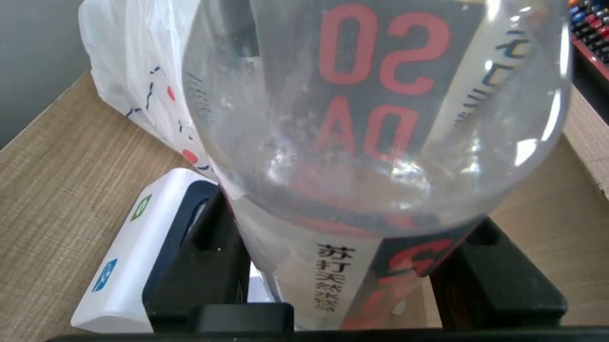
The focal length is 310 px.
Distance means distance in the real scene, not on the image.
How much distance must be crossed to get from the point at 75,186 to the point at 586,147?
0.384 m

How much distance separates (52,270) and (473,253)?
217 mm

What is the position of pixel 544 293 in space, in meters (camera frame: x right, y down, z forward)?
(0.050, 0.026, 0.066)

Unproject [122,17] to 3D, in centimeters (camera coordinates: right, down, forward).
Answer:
(-14.1, -11.7, 24.1)

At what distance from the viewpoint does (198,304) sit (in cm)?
6.7

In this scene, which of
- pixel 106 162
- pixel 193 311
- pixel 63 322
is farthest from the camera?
pixel 106 162

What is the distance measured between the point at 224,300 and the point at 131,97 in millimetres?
224

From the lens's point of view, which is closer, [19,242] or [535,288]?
[535,288]

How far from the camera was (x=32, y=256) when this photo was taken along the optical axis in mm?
176

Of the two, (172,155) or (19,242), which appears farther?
(172,155)

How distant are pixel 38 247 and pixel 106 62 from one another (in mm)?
140

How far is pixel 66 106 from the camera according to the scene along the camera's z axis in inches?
8.82

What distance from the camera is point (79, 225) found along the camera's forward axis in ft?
0.649

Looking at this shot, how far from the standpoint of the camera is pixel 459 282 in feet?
0.254

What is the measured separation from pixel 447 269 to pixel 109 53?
269 mm

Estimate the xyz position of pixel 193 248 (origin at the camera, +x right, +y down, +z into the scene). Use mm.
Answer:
(-29, 21, 81)

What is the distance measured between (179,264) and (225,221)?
1.8 centimetres

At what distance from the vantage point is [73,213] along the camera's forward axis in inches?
7.82

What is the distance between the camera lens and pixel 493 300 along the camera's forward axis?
0.065 m

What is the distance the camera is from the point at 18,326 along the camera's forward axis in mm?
162

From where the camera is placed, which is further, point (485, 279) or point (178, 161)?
point (178, 161)

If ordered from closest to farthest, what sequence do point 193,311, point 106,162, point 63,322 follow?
point 193,311, point 63,322, point 106,162

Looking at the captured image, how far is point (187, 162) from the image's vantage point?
0.882ft
